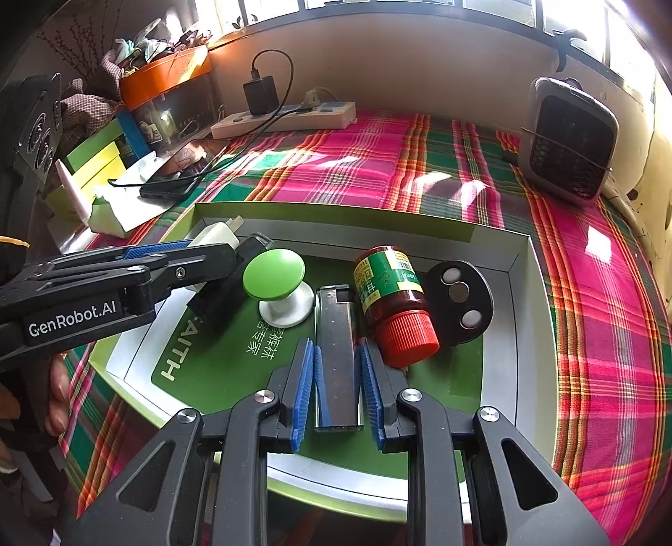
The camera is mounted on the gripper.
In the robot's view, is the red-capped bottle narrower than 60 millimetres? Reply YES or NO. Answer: YES
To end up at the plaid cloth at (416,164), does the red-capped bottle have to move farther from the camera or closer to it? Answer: Farther
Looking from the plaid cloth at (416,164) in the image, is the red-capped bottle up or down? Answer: Down
